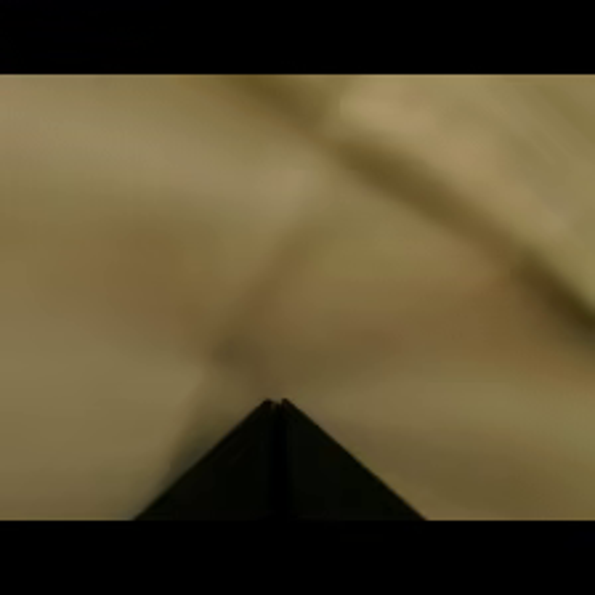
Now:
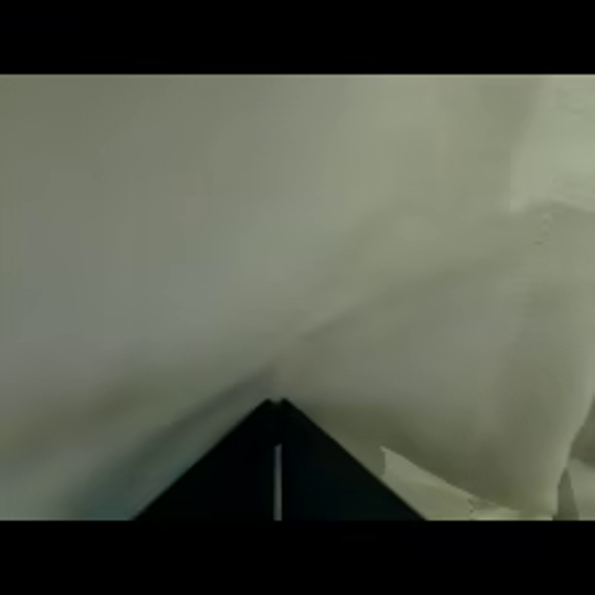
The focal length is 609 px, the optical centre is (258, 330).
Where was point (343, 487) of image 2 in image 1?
on the gripper
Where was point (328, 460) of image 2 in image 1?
on the gripper
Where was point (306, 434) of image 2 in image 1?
on the gripper
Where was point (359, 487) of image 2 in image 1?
on the gripper
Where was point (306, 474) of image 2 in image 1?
on the gripper
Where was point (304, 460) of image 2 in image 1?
on the gripper
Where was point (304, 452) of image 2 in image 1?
on the gripper
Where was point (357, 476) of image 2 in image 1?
on the gripper
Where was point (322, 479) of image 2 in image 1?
on the gripper
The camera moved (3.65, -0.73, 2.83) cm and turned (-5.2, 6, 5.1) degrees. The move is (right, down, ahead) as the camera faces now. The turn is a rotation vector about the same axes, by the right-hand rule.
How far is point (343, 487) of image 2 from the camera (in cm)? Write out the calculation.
Match in image 1: it moves with the camera, so can't triangulate
Estimated depth ≈ 11.3 cm
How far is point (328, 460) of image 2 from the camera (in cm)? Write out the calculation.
Match in image 1: it moves with the camera, so can't triangulate
Estimated depth ≈ 12.5 cm
